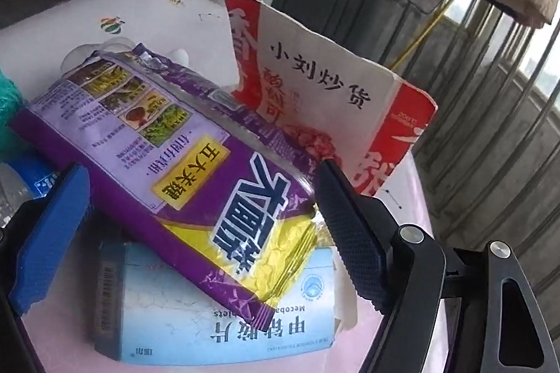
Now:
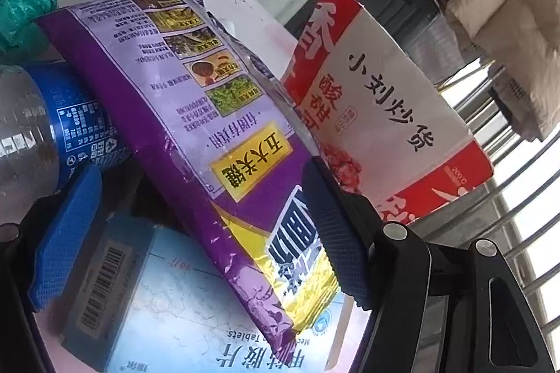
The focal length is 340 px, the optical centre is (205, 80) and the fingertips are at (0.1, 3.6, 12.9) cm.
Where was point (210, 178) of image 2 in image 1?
[152, 198]
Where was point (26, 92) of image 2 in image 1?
[14, 178]
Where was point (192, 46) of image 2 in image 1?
[124, 98]
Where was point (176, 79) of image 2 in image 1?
[113, 131]
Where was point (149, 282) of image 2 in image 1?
[132, 285]
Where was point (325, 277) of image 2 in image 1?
[286, 252]
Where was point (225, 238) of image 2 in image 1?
[170, 240]
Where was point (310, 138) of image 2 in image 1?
[249, 134]
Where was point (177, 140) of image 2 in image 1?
[119, 178]
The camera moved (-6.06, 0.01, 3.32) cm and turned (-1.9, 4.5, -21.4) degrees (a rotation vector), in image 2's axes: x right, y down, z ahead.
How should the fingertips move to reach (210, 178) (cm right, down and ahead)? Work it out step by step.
Match in image 1: (152, 198)
Lens distortion: small
Without the rotation = (152, 198) rotated by (1.9, -4.5, 21.4) degrees = (87, 155)
Parallax in x = 87 − 210 = -123 px
Pixels from centre = 87 − 205 = -118 px
Depth = (focal length × move right − pixels from centre × move ahead) ÷ parallax = (340 × (-6.06) − (-118) × 3.32) ÷ (-123) = (-2060.4 − (-391.76)) ÷ (-123) = -1668.64 ÷ (-123) = 13.6 cm
Right of the camera = (x − centre x) × depth ÷ focal length = (210 − 205) × 13.6 ÷ 340 = 0.2 cm
Down from the camera = (y − centre y) × depth ÷ focal length = (178 − 80) × 13.6 ÷ 340 = 3.9 cm
From the fingertips = (right, down, depth) − fingertips = (0.2, 3.9, 13.6) − (0.1, 3.6, 12.9) = (0.1, 0.3, 0.7) cm
If I closed now, would that point be between the fingertips? maybe
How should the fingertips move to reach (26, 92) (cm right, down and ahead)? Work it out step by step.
Match in image 1: (14, 178)
Lens distortion: too large to triangulate
Estimated depth ≈ 11.6 cm
Right of the camera ≈ -6.8 cm
Down from the camera ≈ 0.4 cm
From the fingertips = (right, down, depth) − fingertips = (-6.8, 0.4, 11.6) − (0.1, 3.6, 12.9) = (-6.9, -3.2, -1.3) cm
If I closed now, would that point be between the fingertips? no
